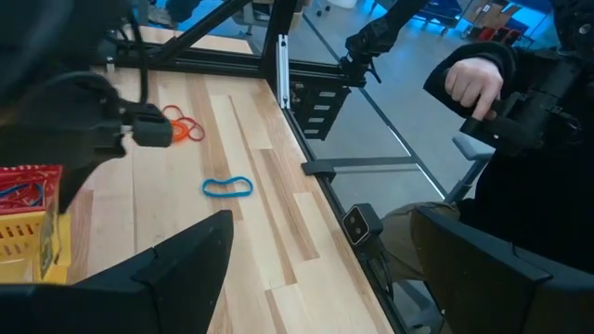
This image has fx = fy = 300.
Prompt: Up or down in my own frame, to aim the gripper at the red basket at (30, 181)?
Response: down

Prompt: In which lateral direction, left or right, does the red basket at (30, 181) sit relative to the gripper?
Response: left

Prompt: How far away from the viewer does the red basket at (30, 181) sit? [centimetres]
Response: 35.0 centimeters

